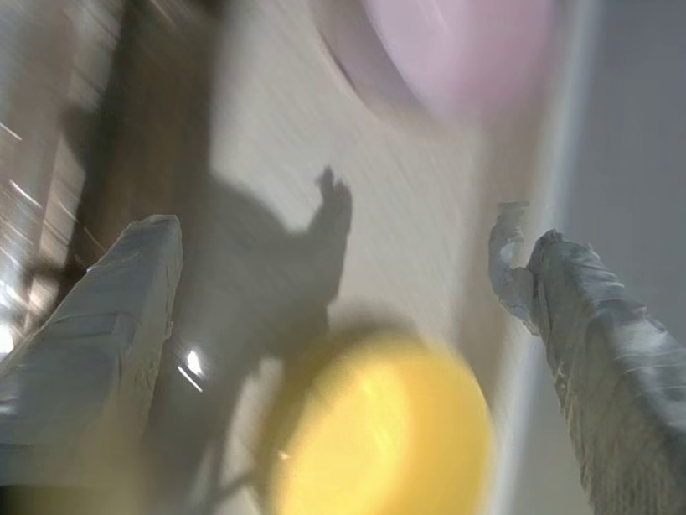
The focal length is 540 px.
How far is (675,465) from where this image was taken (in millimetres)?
77

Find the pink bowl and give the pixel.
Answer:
(445, 30)

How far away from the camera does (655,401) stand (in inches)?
3.34

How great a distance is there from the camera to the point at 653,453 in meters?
0.082

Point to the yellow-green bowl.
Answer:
(382, 443)

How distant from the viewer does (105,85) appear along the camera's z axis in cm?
32.9
